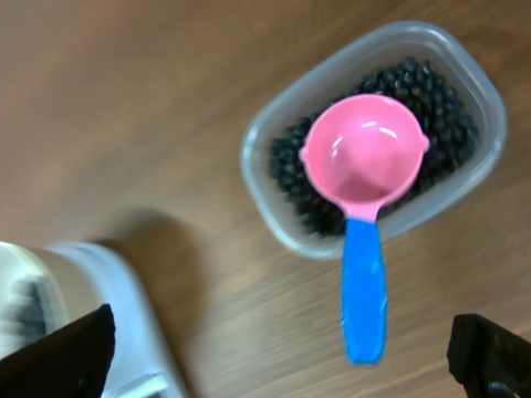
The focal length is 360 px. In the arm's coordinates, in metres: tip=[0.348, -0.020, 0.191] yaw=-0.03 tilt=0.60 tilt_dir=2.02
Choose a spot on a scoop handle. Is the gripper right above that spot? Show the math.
Scoop handle: at (363, 263)
Going straight down, the gripper lands at: (351, 278)
Error right in the image ≈ 0.007 m
Error up in the image ≈ 0.008 m
Image right, in the arm's axes = (cos(yaw), sin(yaw)) = (cos(-0.03), sin(-0.03)) = (1.000, -0.030)
Image up, in the arm's axes = (-sin(yaw), cos(yaw)) = (0.030, 1.000)
Move = error right · image right + error up · image up = 0.007 · (1.000, -0.030) + 0.008 · (0.030, 1.000) = (0.007, 0.008) m
New position = tip + move = (0.348, -0.020) + (0.007, 0.008) = (0.355, -0.012) m
Length of the move = √(0.007² + 0.008²) = 0.011 m
Lined up (within 0.02 m)? 0.011 < 0.02, so yes
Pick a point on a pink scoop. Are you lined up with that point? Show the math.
Pink scoop: at (365, 147)
Going straight down, the gripper lands at: (351, 278)
Error right in the image ≈ 0.006 m
Error up in the image ≈ 0.086 m
Image right, in the arm's axes = (cos(yaw), sin(yaw)) = (cos(-0.03), sin(-0.03)) = (1.000, -0.030)
Image up, in the arm's axes = (-sin(yaw), cos(yaw)) = (0.030, 1.000)
Move = error right · image right + error up · image up = 0.006 · (1.000, -0.030) + 0.086 · (0.030, 1.000) = (0.009, 0.086) m
New position = tip + move = (0.348, -0.020) + (0.009, 0.086) = (0.357, 0.066) m
Length of the move = √(0.009² + 0.086²) = 0.086 m
Lined up (within 0.02 m)? 0.086 ≥ 0.02, so no
